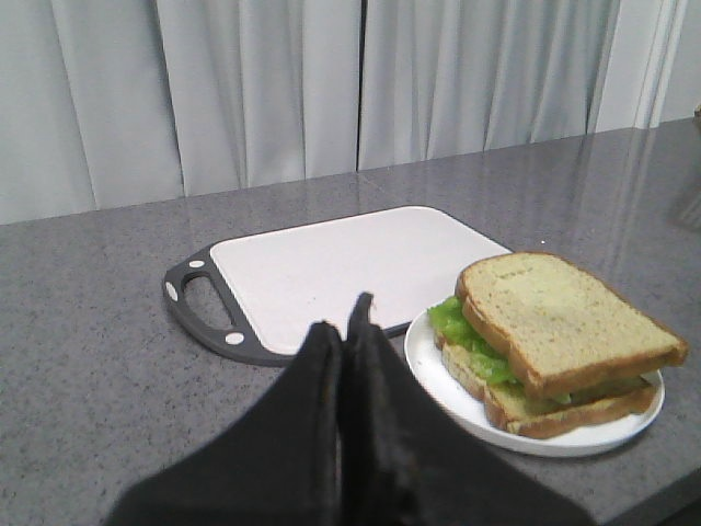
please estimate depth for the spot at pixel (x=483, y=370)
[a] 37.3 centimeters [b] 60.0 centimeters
[a]
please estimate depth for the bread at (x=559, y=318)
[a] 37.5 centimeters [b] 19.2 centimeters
[a]
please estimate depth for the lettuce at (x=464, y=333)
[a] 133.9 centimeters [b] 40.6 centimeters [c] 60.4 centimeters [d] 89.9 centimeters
[b]
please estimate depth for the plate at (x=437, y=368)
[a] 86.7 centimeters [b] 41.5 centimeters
[b]
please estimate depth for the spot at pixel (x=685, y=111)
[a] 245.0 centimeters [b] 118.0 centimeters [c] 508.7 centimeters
[b]
